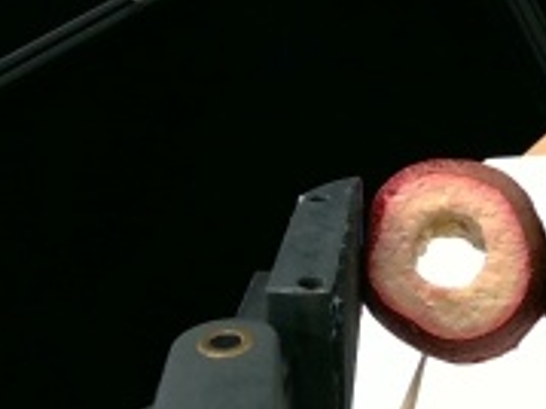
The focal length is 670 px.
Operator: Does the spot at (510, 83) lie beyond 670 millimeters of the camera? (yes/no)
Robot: Yes.
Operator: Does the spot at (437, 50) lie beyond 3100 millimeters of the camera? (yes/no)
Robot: No.
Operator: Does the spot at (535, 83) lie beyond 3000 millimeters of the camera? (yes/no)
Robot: No.
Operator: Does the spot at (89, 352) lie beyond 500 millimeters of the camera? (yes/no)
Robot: Yes.
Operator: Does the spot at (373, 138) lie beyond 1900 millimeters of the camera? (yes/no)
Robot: No.
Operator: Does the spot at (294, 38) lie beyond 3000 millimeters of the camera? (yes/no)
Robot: No.
